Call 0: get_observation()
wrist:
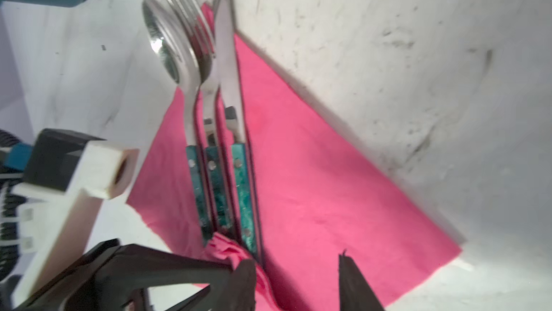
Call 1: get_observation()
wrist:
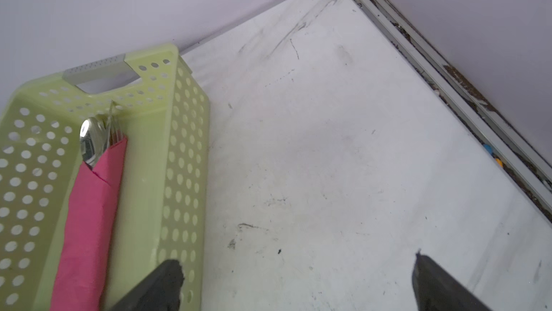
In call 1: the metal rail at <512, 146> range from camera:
9.6 inches
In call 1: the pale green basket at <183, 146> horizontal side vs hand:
left
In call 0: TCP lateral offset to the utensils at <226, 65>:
left: 1.6 inches
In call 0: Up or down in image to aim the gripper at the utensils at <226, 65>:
up
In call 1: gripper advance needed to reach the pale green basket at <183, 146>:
5.6 inches
